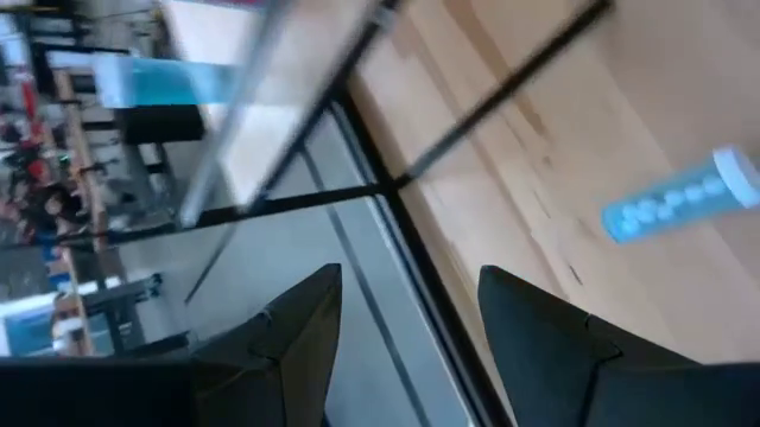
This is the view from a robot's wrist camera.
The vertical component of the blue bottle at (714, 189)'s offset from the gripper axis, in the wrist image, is one centimetre up.
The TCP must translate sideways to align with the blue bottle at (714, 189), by thirteen centimetres right.
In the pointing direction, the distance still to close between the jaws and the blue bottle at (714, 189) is six centimetres.
